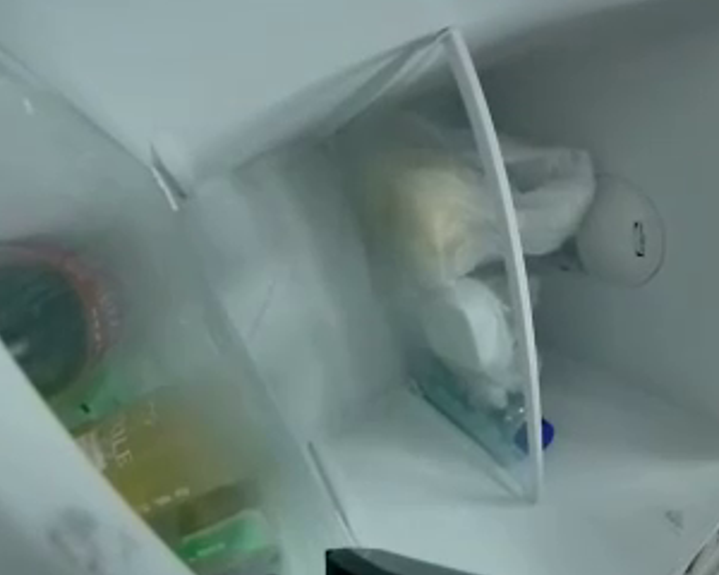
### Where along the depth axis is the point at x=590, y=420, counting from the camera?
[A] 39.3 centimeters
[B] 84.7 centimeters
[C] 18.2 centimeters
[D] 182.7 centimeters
A

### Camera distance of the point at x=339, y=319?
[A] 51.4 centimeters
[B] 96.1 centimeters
A

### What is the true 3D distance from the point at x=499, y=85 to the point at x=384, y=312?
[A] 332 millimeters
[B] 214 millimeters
A

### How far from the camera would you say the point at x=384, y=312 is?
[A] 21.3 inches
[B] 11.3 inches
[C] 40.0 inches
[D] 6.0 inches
A

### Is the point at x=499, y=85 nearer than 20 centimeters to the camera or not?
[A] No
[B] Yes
A

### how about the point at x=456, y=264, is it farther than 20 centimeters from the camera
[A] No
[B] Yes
B

